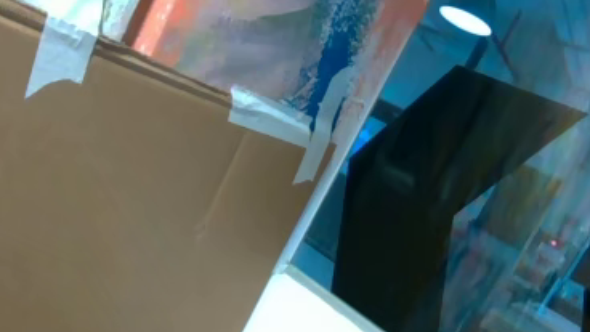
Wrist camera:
From the camera's point of view, is the spot at pixel x=164, y=90 more than 100cm away?
(A) No
(B) Yes
Answer:
(A) No
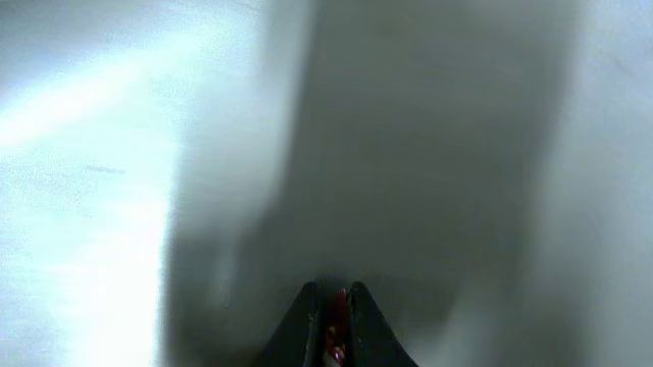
From the camera's point of view, is the spot at pixel x=160, y=46 more than 20cm away?
(A) No
(B) Yes
Answer:
(A) No
